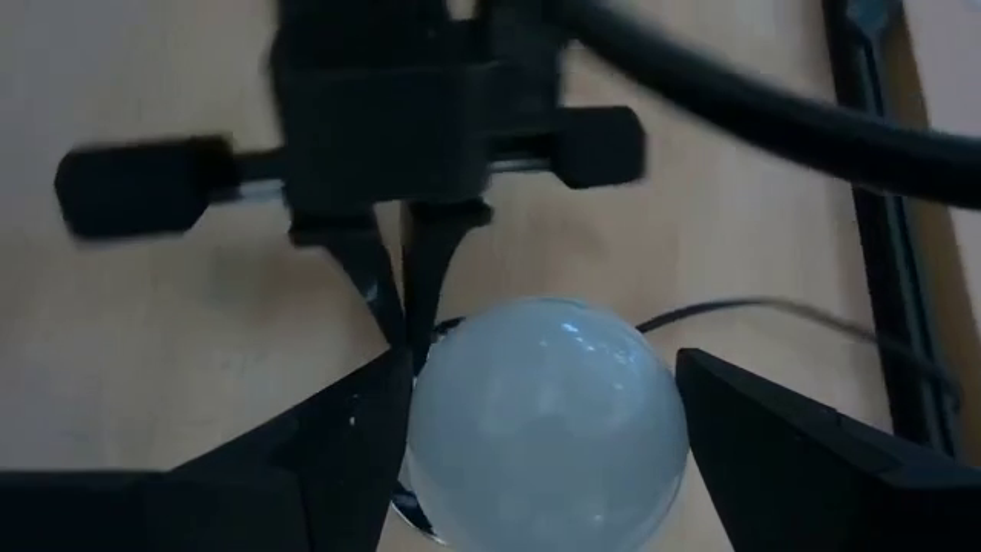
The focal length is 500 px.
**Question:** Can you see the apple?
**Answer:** No.

**Question:** Point to the small white frosted pear-shaped lightbulb.
**Answer:** (546,414)

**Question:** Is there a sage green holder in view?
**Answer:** No.

